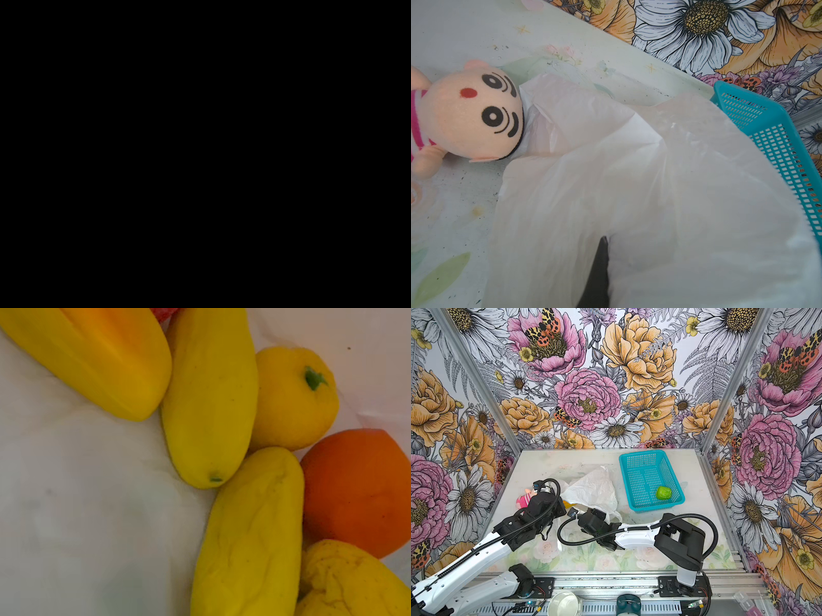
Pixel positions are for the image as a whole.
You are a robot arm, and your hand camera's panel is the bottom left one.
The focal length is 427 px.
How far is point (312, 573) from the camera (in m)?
0.217
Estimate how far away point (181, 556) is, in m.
0.224
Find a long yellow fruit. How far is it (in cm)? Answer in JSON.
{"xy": [250, 557], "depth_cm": 19.5}
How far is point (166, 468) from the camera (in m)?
0.239
